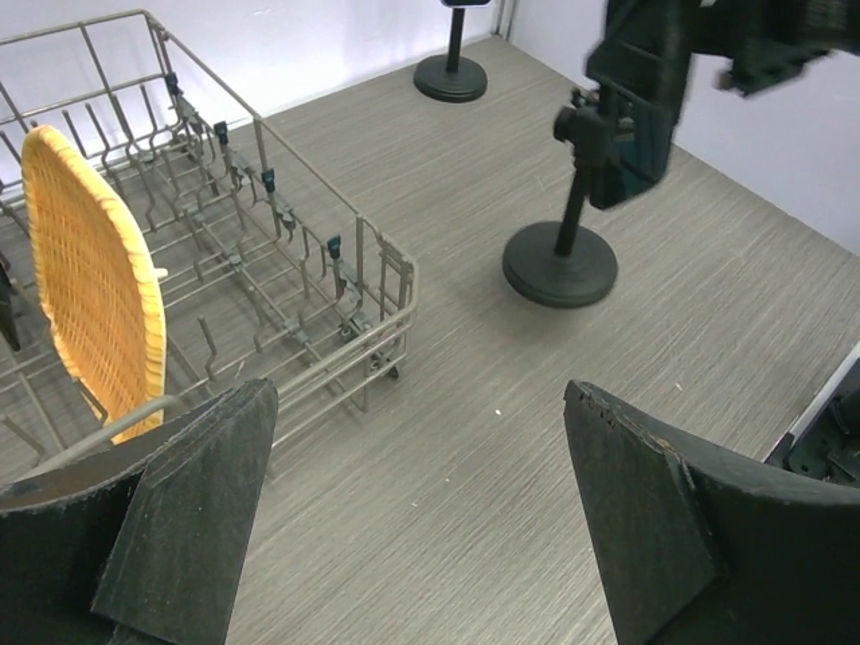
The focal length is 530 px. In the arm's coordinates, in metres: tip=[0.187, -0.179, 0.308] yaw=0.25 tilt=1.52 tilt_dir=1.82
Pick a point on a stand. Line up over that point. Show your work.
Stand: at (561, 266)
Spot straight below the gripper: (391, 593)
Gap right in the image ≈ 0.150 m
Gap up in the image ≈ 0.272 m
Image right, in the arm's axes = (cos(yaw), sin(yaw)) = (cos(0.25), sin(0.25)) = (0.969, 0.247)
Image up, in the arm's axes = (-sin(yaw), cos(yaw)) = (-0.247, 0.969)
Move = gap right * image right + gap up * image up = 0.150 * (0.969, 0.247) + 0.272 * (-0.247, 0.969) = (0.078, 0.301) m
Goal = tip + move = (0.187, -0.179) + (0.078, 0.301) = (0.265, 0.122) m
Distance to move = sqrt(0.078^2 + 0.301^2) = 0.311 m
Already lined up (within 0.02 m)? 0.311 >= 0.02, so no
